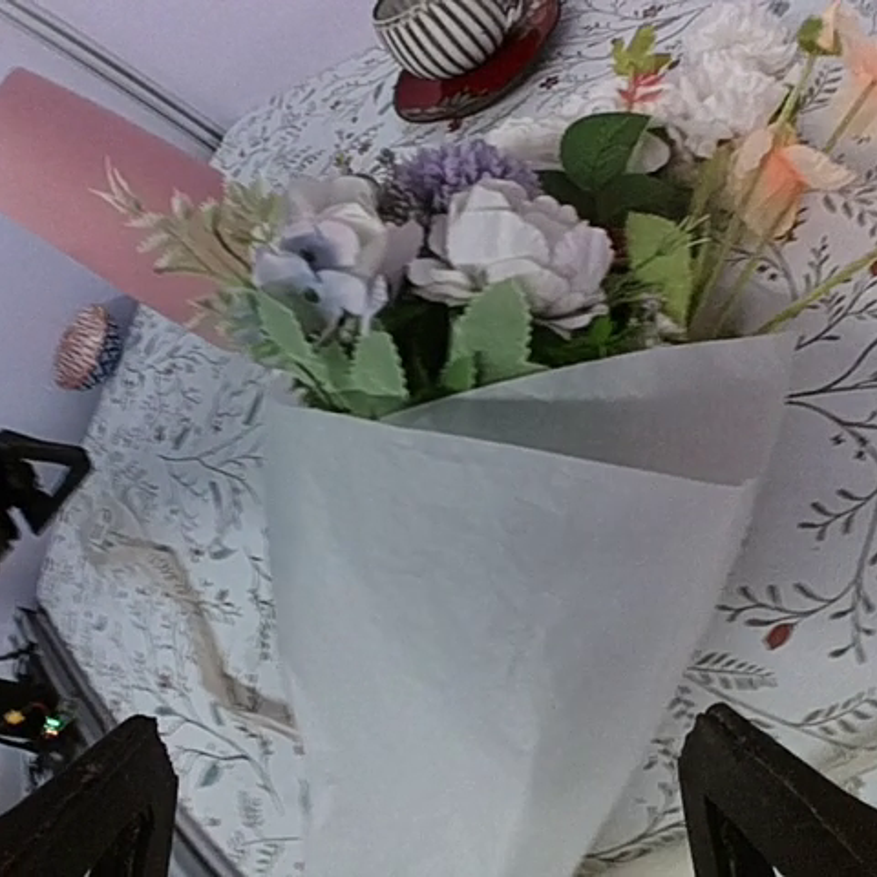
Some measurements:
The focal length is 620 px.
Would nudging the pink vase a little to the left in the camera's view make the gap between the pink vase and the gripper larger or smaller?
larger
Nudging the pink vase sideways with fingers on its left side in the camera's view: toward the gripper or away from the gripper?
toward the gripper
